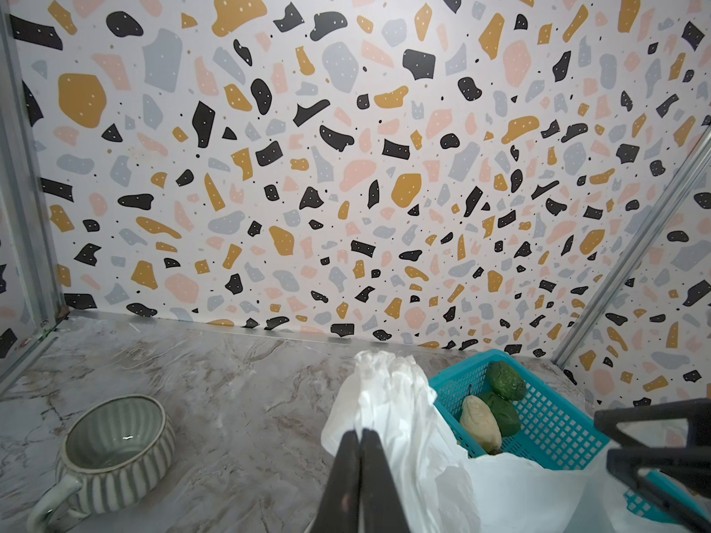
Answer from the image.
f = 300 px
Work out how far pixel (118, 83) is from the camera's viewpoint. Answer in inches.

17.2 inches

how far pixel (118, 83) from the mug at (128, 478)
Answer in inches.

18.3 inches

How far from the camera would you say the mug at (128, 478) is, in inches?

11.6 inches

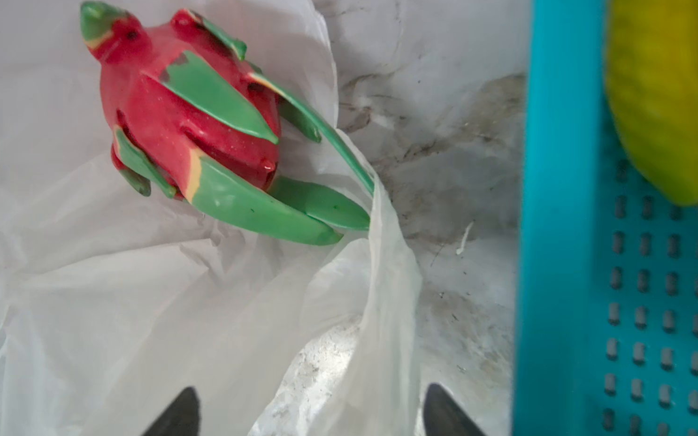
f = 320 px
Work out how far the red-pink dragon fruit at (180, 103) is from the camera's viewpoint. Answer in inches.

5.6 inches

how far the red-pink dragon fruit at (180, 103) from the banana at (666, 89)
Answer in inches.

7.7 inches

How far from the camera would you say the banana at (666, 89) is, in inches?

5.1 inches

